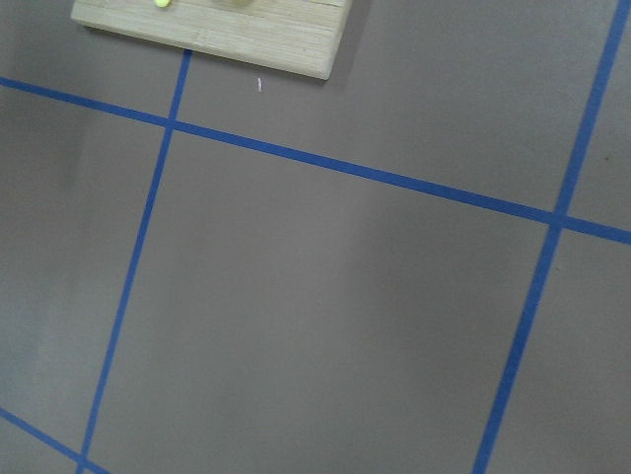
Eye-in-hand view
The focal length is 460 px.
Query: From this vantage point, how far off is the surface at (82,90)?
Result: 21.3 in.
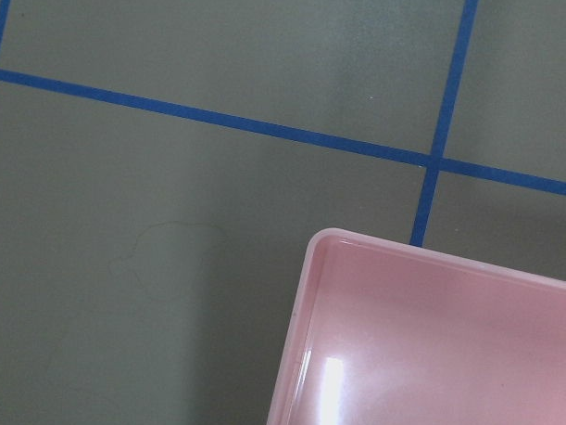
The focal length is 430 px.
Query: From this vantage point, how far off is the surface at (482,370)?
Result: 13.0 in.
